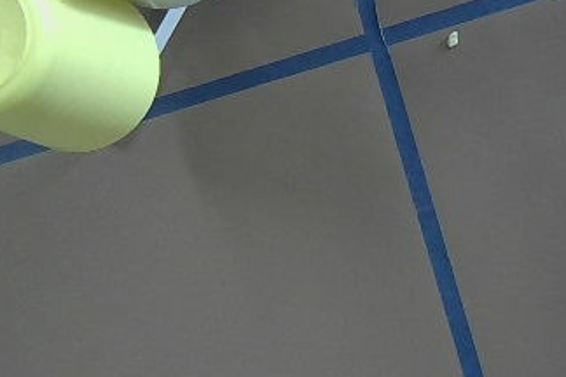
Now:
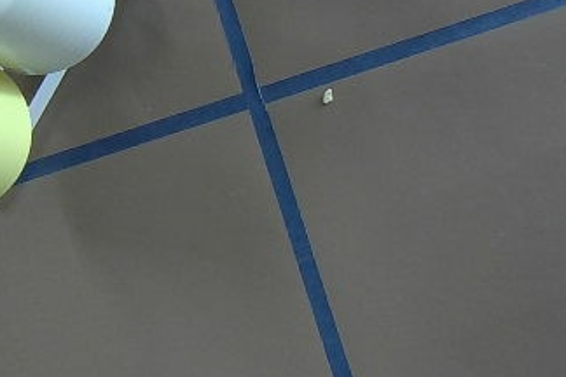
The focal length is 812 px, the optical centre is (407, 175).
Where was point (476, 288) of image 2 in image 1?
out of view
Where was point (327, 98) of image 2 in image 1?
[452, 41]
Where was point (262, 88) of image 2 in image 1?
[385, 29]
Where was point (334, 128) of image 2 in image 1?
[458, 73]
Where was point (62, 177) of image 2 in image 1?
[180, 116]
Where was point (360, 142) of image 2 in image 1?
[486, 88]
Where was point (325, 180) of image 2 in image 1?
[448, 127]
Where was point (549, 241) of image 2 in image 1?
out of view
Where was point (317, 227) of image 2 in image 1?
[437, 176]
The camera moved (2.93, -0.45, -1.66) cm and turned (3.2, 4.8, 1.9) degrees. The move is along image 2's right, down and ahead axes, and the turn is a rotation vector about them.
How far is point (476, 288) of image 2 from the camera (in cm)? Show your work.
Same point in image 1: out of view, so can't triangulate
Depth ≈ 43.6 cm
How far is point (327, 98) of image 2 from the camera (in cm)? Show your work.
Same point in image 1: (452, 41)
Lens distortion: small
With the camera's turn undone = (452, 41) rotated by (-3.2, -4.8, -1.9) degrees = (380, 87)
Disparity in x = 380 − 327 = 53 px
Pixels from centre = 380 − 407 = -27 px
Depth = (focal length × move right − pixels from centre × move ahead) ÷ disparity = (812 × 2.93 − (-27) × (-1.66)) ÷ 53 = (2379.16 − 44.82) ÷ 53 = 2334.34 ÷ 53 = 44.0 cm
